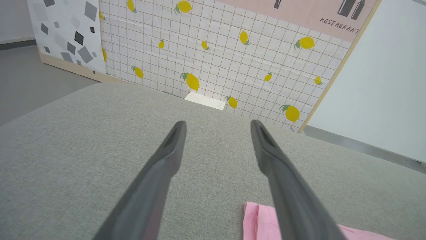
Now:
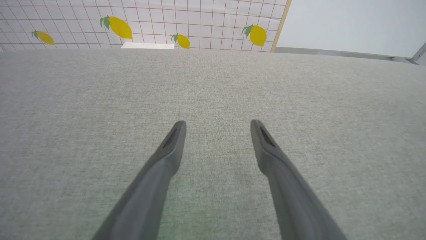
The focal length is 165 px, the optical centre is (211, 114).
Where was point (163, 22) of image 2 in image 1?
[223, 86]
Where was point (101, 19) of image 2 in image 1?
[182, 73]
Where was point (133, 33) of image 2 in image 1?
[200, 87]
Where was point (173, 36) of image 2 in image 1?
[226, 97]
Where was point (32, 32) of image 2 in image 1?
[132, 67]
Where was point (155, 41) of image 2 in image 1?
[212, 96]
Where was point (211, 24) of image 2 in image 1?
[258, 97]
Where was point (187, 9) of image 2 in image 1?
[243, 83]
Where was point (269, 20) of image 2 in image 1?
[304, 105]
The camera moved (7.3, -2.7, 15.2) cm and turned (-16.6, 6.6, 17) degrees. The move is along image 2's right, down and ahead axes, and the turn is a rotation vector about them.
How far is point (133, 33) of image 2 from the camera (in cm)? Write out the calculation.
Match in image 1: (200, 87)
Lens distortion: small
Without the rotation = (200, 87) rotated by (16.6, -6.6, -17) degrees = (163, 42)
Shift in x = 163 - 133 = 30 px
Pixels from centre = 163 - 211 = -48 px
Depth = (focal length * move right - pixels from centre * move ahead) / shift = (165 * 7.3 - (-48) * 15.2) / 30 = (1204.5 - (-729.6)) / 30 = 1934.1 / 30 = 64.5 cm
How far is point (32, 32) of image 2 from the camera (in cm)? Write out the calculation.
Match in image 1: (132, 67)
Lens distortion: too large to triangulate
Estimated depth ≈ 61.0 cm
